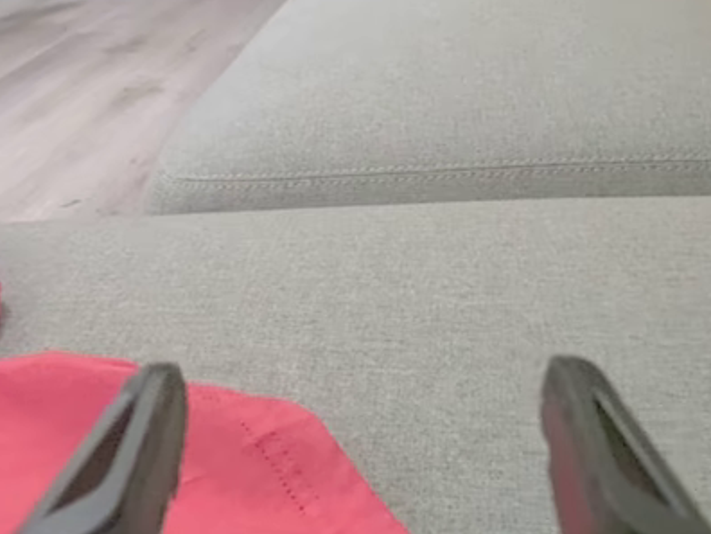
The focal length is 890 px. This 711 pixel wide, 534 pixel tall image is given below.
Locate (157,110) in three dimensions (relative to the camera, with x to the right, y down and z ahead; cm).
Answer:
(-44.4, -34.7, 199.4)

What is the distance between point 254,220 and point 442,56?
0.319 meters

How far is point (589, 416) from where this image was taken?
94 millimetres

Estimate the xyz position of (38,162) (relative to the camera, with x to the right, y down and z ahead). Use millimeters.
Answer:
(-624, -204, 1747)

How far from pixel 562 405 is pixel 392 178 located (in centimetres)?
51.9

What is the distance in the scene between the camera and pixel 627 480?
8.6cm

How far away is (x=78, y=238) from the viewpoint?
17.91 inches

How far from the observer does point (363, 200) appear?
62.1 centimetres

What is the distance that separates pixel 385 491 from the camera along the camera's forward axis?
0.248 metres

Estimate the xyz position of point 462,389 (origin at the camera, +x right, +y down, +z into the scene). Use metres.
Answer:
(0.035, 0.040, 0.289)

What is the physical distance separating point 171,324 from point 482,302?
0.120 meters

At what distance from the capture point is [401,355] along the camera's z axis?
1.015 feet

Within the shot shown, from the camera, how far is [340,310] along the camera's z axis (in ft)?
1.124

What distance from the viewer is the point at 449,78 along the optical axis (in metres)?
0.684

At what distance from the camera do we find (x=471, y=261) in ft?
1.241
